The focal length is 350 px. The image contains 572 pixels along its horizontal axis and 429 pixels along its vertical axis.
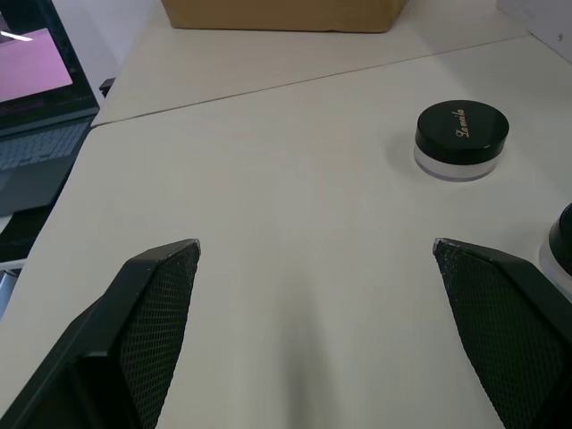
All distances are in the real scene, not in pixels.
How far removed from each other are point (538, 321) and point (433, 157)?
0.17 metres

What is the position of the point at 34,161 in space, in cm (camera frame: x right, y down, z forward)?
(-47.0, -9.2, 66.2)

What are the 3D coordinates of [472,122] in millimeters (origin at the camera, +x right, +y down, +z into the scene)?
(115, -53, 210)

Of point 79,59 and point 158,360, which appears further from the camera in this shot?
point 79,59

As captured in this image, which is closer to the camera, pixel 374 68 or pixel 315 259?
pixel 315 259

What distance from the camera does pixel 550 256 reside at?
0.16 m

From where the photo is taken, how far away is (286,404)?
0.15 meters

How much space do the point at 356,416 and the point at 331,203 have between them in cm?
12.1

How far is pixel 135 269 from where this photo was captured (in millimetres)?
72

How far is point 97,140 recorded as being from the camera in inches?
13.34

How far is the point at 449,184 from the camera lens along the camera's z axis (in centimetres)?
21.4

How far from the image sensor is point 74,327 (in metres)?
0.06

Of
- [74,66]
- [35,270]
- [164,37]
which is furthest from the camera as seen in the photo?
[74,66]

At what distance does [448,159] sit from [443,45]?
0.601 feet

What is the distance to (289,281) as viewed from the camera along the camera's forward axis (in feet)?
0.63

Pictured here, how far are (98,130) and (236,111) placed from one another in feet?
0.47

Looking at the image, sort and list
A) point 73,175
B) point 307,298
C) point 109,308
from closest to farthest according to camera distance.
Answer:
point 109,308 < point 307,298 < point 73,175

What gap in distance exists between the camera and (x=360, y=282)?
182 mm

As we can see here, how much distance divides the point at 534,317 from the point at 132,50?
551mm

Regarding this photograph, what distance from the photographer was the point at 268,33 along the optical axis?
41.8 centimetres

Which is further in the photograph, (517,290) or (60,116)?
(60,116)

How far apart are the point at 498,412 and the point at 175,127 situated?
32.0cm

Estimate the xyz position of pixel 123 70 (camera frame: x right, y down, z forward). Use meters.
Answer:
(-0.202, -0.178, 0.446)
